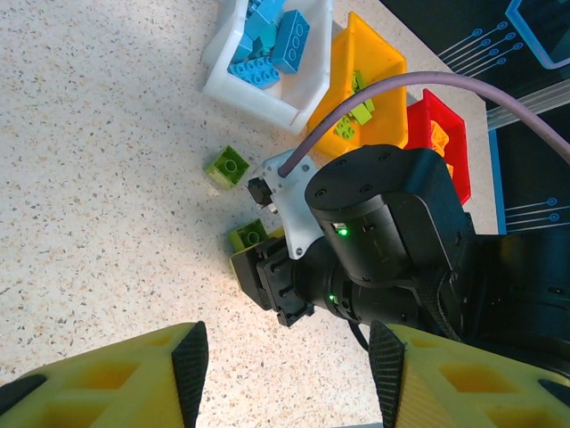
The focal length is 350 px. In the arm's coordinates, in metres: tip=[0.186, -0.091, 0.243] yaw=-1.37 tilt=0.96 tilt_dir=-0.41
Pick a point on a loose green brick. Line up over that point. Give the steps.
Loose green brick: at (228, 166)
Going straight down, the gripper lands at: (102, 317)
Gap right in the picture ≈ 0.096 m
Gap up in the picture ≈ 0.148 m
Picture right, in the arm's axes = (cos(yaw), sin(yaw)) = (cos(-1.37), sin(-1.37)) = (0.199, -0.980)
Picture up, in the arm's axes = (-sin(yaw), cos(yaw)) = (0.980, 0.199)
Move = gap right * picture right + gap up * picture up = 0.096 * (0.199, -0.980) + 0.148 * (0.980, 0.199) = (0.164, -0.065) m
New position = tip + move = (0.186, -0.091) + (0.164, -0.065) = (0.350, -0.156) m
Length of the move = sqrt(0.164^2 + (-0.065)^2) = 0.176 m
Lined up before the move (within 0.02 m)? 0.176 >= 0.02, so no
